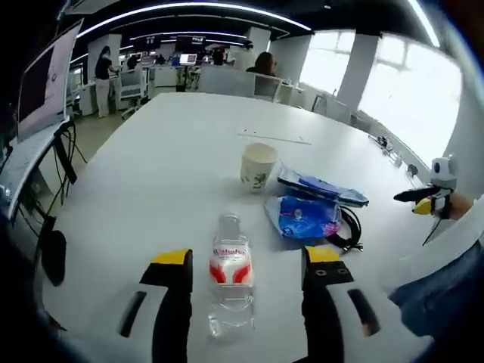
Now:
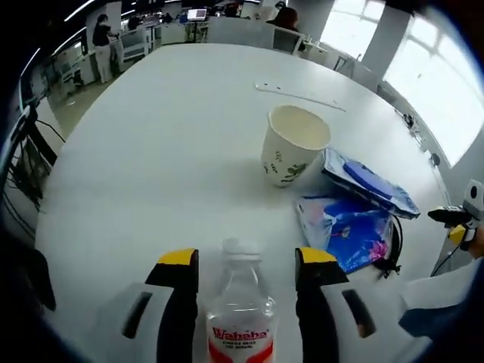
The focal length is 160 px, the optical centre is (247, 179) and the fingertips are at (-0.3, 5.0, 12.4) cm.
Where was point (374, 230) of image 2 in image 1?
[326, 215]
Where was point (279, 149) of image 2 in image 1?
[248, 166]
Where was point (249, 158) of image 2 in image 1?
[230, 177]
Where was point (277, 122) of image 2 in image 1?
[247, 152]
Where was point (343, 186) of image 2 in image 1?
[294, 188]
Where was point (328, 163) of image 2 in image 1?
[283, 175]
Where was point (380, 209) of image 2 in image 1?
[325, 200]
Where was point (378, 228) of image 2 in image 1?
[329, 214]
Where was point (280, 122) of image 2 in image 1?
[249, 152]
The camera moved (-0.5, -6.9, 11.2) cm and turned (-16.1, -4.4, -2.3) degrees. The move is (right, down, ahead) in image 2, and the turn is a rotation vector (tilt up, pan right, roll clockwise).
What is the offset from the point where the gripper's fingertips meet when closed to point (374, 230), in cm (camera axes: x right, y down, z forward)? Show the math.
Same point in image 1: (326, 215)
Lens distortion: too large to triangulate
Depth by eye ≈ 15.6 cm
Right of the camera ≈ 17.2 cm
Down from the camera ≈ 6.9 cm
Offset = (right, down, depth) - fingertips = (17.2, 6.9, 15.6) - (-0.3, 5.0, 12.4) = (17.5, 1.9, 3.2) cm
Between the fingers? no
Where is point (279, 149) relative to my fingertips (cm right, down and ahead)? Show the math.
Same point in image 1: (248, 166)
Lens distortion: small
Without the rotation = (248, 166) rotated by (16.1, 4.4, 2.3) degrees = (262, 119)
Parallax in y = 119 - 149 = -30 px
Pixels from centre = 119 - 179 = -60 px
Depth = (focal length × move down - pixels from centre × move ahead) / parallax = (160 × (-6.9) - (-60) × 11.2) / (-30) = (-1104 - (-672)) / (-30) = -432 / (-30) = 14.4 cm
Right of the camera = (x - centre x) × depth / focal length = (279 - 247) × 14.4 / 160 = 2.9 cm
Down from the camera = (y - centre y) × depth / focal length = (149 - 179) × 14.4 / 160 = -2.7 cm
Offset = (right, down, depth) - fingertips = (2.9, -2.7, 14.4) - (-0.3, 5.0, 12.4) = (3.2, -7.7, 2.0) cm
Between the fingers? no
